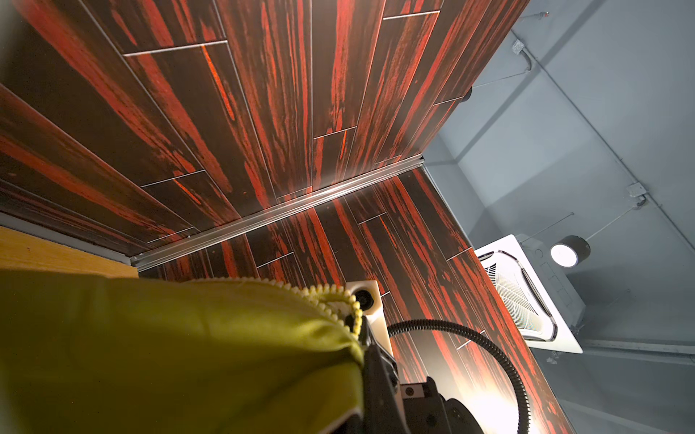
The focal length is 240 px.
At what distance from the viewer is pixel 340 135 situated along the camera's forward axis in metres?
0.580

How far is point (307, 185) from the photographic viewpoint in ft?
2.418

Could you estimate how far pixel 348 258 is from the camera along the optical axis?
0.775m

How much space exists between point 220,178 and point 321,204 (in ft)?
1.139

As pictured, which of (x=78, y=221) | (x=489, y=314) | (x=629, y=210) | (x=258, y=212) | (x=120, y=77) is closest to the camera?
(x=120, y=77)

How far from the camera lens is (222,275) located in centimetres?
69.3

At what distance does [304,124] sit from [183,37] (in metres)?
0.236

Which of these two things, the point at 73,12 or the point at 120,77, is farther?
the point at 120,77

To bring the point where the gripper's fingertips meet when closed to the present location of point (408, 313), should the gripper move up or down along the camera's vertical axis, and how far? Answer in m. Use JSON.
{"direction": "down", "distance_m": 0.214}

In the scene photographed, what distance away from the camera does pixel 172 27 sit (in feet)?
0.873

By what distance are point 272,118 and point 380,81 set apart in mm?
220

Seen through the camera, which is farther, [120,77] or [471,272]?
[471,272]

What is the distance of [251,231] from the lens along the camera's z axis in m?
0.751

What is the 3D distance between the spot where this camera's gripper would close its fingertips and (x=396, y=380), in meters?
0.063

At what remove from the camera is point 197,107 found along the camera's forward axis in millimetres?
359

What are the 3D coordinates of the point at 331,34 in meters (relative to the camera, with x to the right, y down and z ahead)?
(-0.039, -0.254, 0.353)

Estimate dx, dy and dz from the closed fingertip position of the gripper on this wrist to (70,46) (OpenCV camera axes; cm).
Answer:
(-28.9, -21.5, 15.2)

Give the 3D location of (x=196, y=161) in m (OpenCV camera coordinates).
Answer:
(-0.300, -0.103, 0.451)

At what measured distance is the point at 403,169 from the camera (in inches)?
35.94

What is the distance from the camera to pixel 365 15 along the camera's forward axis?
35.3 cm

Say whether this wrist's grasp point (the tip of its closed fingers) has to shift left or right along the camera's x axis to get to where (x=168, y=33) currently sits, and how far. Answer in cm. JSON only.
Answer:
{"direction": "left", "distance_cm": 21.0}

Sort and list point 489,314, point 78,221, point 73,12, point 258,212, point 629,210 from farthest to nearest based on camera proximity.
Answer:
point 629,210 → point 489,314 → point 258,212 → point 78,221 → point 73,12

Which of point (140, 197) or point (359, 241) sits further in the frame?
point (359, 241)

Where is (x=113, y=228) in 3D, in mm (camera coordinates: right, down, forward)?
(-519, 13, 515)

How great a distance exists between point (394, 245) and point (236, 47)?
2.106 ft

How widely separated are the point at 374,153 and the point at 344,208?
20.1 centimetres

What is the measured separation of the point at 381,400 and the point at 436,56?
22.60 inches
